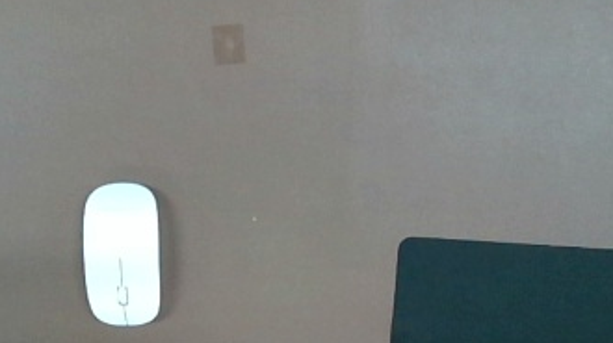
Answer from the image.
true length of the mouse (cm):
11.3
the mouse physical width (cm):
5.8
